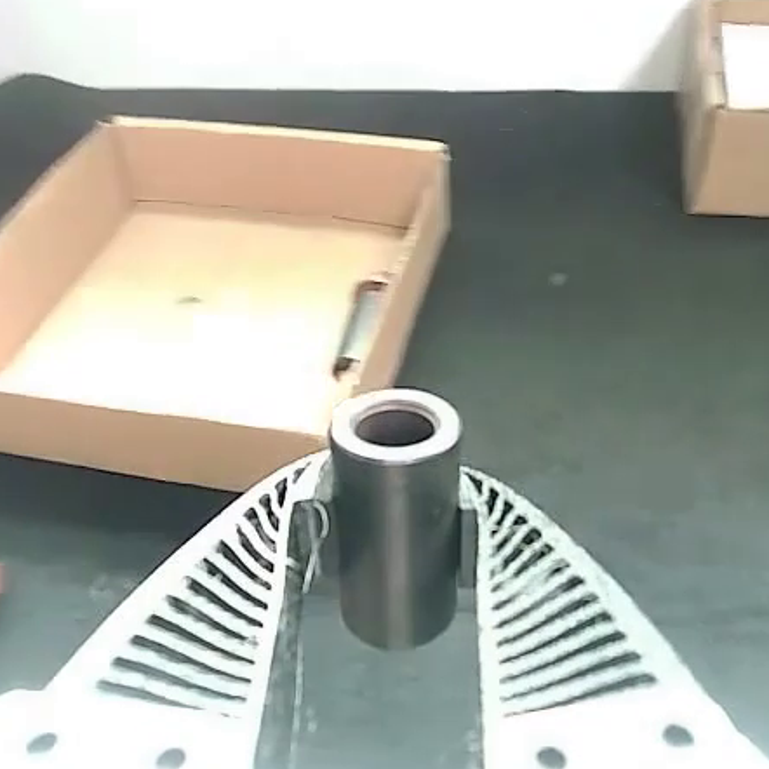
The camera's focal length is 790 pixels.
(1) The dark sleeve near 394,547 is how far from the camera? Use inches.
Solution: Estimated at 4.5 inches.
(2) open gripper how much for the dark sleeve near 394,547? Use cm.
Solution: Looks like 1.9 centimetres.
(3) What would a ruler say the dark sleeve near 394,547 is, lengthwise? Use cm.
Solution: It's about 4.1 centimetres long.
